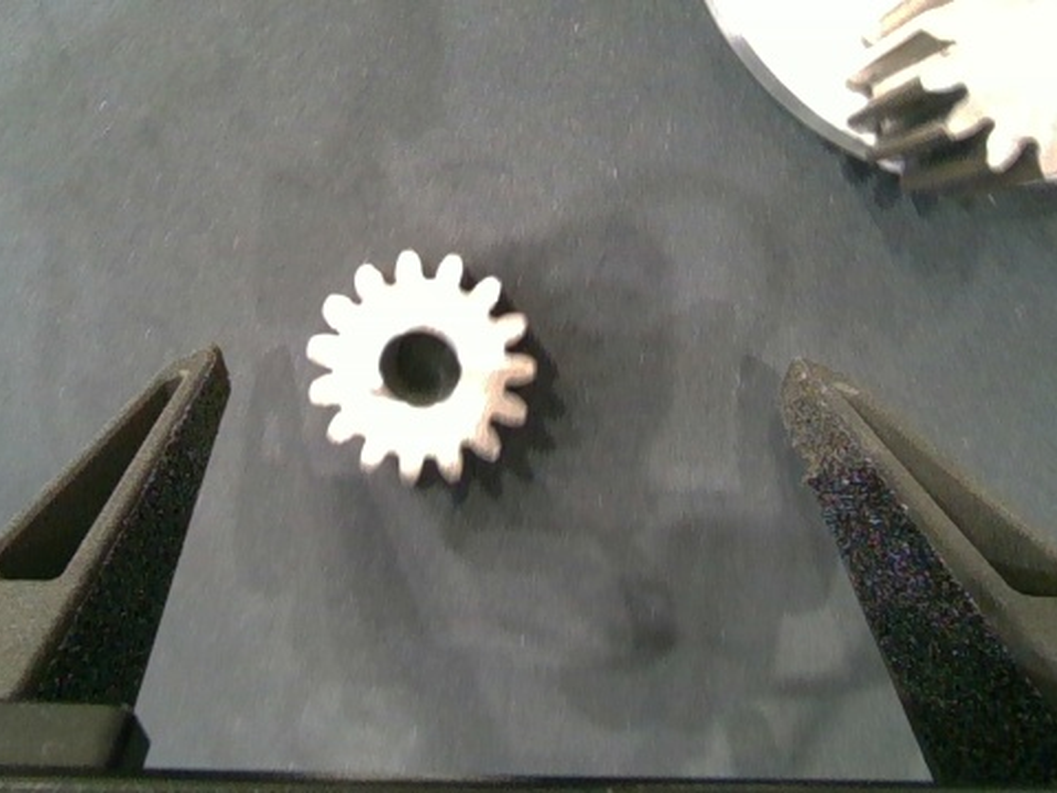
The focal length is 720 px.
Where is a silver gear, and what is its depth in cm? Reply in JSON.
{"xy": [417, 307], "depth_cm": 13.0}
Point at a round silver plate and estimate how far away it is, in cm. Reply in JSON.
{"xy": [793, 40], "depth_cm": 13.5}
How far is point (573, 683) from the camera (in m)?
0.16
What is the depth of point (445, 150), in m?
0.15
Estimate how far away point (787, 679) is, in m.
0.16
